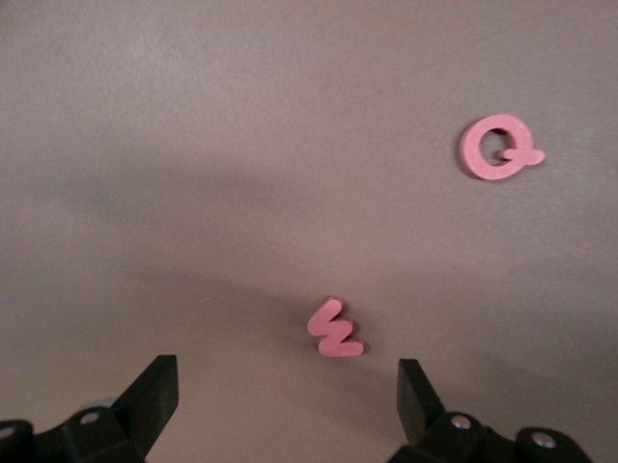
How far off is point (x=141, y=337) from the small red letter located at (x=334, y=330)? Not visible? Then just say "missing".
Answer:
Roughly 4.9 inches.
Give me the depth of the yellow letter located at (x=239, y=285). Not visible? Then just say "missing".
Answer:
missing
